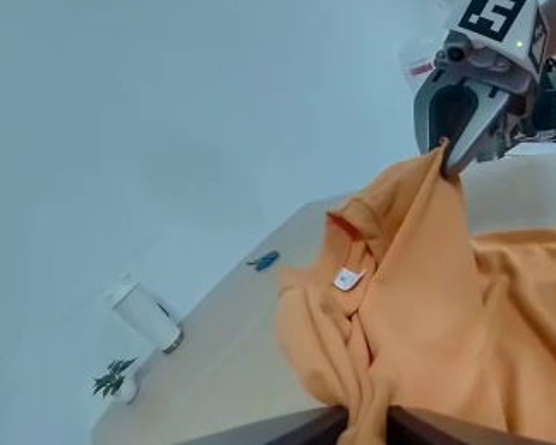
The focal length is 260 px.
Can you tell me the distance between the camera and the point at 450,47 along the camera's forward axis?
0.201m

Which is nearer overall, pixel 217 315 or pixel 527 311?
pixel 527 311

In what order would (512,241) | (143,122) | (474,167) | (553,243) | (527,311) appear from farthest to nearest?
(143,122) > (474,167) > (512,241) > (553,243) > (527,311)

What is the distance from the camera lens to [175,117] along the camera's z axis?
0.802m

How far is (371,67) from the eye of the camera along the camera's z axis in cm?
153.2

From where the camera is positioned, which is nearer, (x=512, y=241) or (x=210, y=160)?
(x=512, y=241)

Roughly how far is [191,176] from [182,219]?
0.130m

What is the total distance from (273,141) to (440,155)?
2.760ft

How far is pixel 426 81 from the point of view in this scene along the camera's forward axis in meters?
0.243

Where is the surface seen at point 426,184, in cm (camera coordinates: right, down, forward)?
(12.3, -3.8, 20.1)

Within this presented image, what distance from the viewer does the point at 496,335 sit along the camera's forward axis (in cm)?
14.7

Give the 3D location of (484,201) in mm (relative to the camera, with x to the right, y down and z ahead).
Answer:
(338, -52, 351)

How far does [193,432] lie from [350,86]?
1568 millimetres

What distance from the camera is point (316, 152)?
113.4cm

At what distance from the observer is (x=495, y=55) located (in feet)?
0.572

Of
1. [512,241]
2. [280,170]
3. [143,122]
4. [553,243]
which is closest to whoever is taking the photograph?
[553,243]

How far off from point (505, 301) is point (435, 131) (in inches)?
7.32

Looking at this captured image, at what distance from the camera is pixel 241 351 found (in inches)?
16.06

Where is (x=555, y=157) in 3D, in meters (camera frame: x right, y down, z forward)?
(0.531, -0.174, 0.340)

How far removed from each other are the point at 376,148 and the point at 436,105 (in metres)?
1.296

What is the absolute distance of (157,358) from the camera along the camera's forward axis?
0.603 metres

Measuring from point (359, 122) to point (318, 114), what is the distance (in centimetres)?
31.8

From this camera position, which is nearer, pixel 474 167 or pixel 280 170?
pixel 474 167
